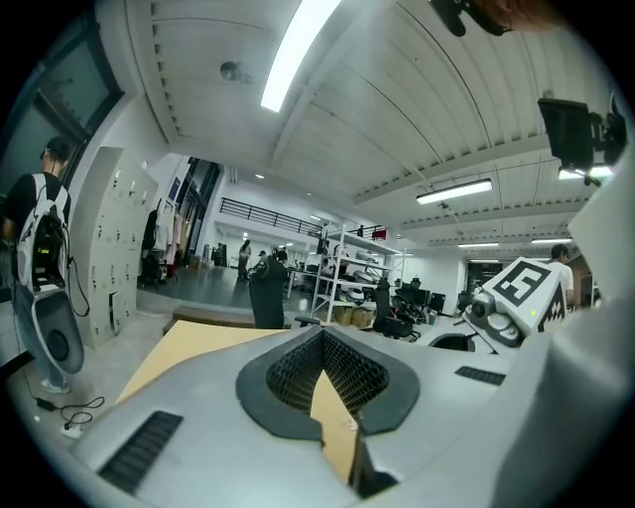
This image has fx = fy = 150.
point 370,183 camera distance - 249.5 centimeters.
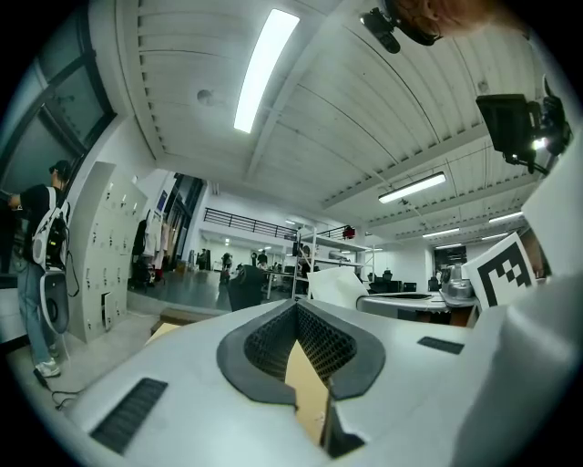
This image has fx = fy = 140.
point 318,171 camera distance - 222.4 centimeters.
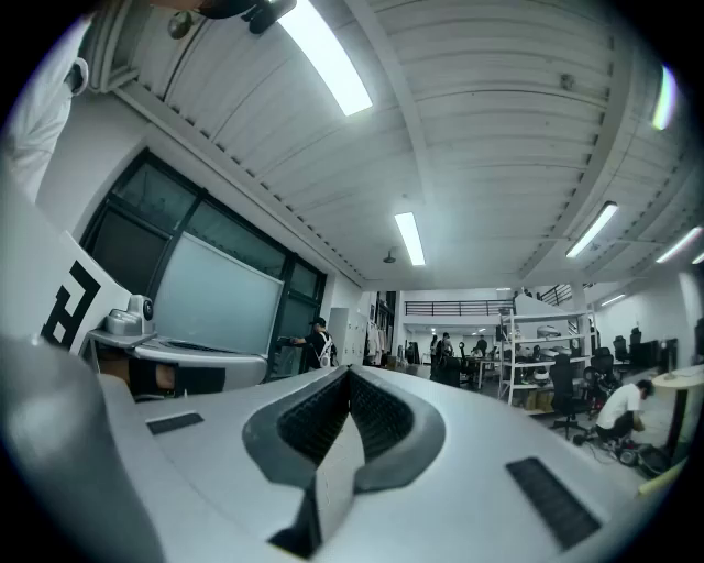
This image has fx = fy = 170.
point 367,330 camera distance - 406.4 centimeters.
